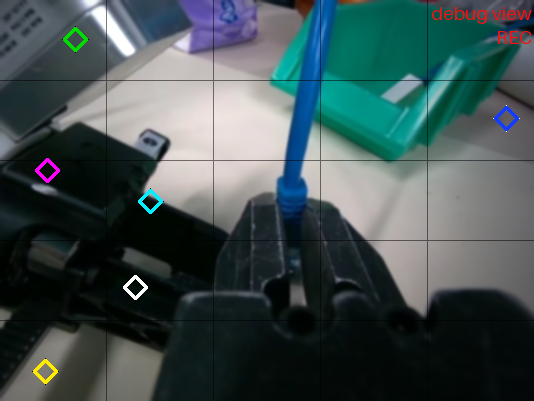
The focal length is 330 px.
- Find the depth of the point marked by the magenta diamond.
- 9.1cm
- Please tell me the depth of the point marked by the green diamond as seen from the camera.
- 6.4cm
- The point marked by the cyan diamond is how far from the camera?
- 12.6cm
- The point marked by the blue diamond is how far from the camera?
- 31.4cm
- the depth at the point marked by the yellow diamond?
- 10.6cm
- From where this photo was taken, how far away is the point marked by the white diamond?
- 10.2cm
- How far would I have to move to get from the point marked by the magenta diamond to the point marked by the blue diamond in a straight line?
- 37.4cm
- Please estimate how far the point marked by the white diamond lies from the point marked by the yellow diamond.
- 4.2cm
